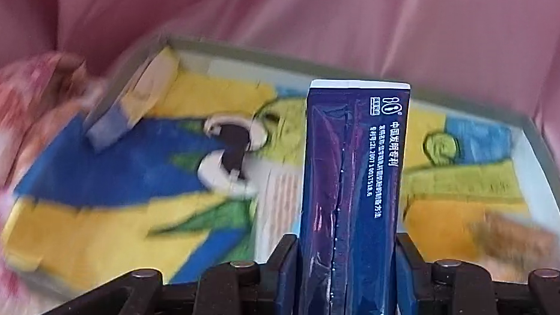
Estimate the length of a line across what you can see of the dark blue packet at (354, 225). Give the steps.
Real size ≈ 3.2 cm
Opposite edges: (301, 222), (396, 228)
Size in pixels = sqrt((396 - 301)^2 + (228 - 222)^2) = 95 px
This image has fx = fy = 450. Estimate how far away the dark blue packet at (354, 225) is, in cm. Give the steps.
Depth = focal length * real size / size in pixels = 450 * 3.2 / 95 = 15.2 cm
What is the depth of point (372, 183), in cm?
15.5
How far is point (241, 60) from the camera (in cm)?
38.0
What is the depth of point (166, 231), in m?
0.256
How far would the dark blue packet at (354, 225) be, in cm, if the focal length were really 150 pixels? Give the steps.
Depth = focal length * real size / size in pixels = 150 * 3.2 / 95 = 5.1 cm
